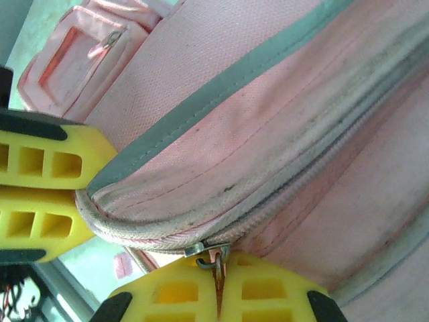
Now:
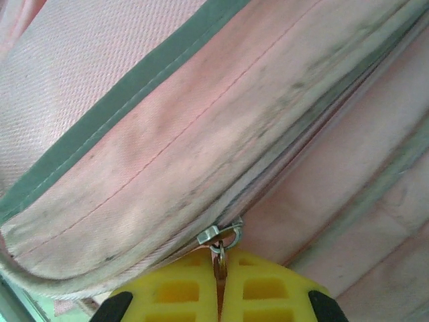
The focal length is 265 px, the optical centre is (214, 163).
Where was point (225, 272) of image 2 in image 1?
on the gripper
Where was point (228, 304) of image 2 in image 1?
on the gripper
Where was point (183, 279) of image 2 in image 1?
on the gripper
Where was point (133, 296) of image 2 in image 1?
on the gripper
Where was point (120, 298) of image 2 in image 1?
on the gripper
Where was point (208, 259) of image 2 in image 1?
on the gripper
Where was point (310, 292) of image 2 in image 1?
on the gripper
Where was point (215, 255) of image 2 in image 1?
on the gripper
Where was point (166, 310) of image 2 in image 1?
on the gripper
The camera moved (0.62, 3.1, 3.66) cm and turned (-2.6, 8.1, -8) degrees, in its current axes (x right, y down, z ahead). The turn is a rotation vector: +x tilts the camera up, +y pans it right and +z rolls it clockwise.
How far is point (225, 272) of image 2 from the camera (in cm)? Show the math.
Match in image 1: it moves with the camera, so can't triangulate
Depth ≈ 7.5 cm
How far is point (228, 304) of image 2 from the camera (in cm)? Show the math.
Match in image 1: it moves with the camera, so can't triangulate
Depth ≈ 5.9 cm
